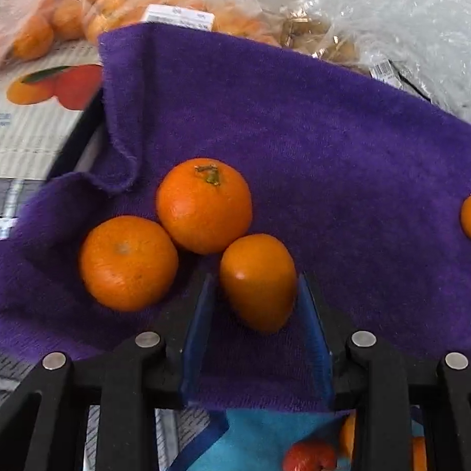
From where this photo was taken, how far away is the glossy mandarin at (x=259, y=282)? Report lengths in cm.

Looks like 10.9 cm.

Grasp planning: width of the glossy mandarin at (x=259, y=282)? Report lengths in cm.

It's about 2.8 cm across.

